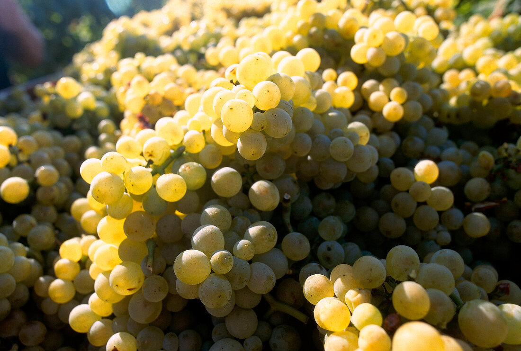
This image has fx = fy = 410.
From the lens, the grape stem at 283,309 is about 16 centimetres away.
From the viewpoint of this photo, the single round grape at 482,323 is 12 centimetres away.
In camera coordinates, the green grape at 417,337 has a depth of 10 centimetres.
